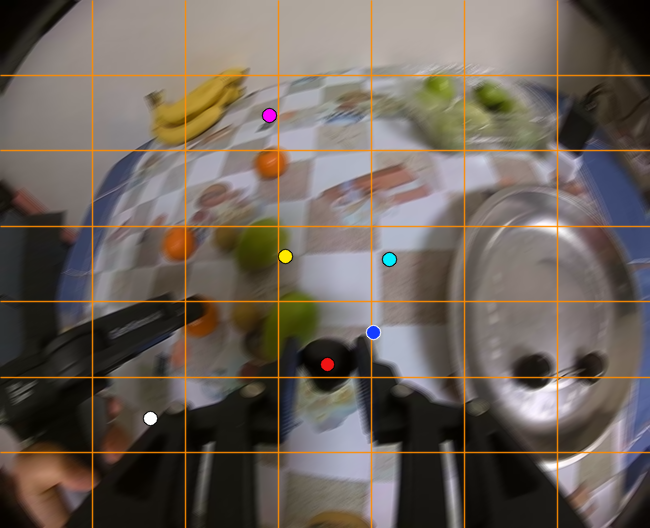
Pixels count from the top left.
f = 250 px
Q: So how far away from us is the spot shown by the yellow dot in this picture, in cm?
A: approximately 22.0 cm
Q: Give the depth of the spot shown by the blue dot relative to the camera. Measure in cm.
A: approximately 17.8 cm
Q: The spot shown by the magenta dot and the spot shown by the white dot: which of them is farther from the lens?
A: the spot shown by the magenta dot
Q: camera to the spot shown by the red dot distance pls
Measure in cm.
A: approximately 10.8 cm
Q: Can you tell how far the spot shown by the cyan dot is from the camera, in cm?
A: approximately 19.5 cm
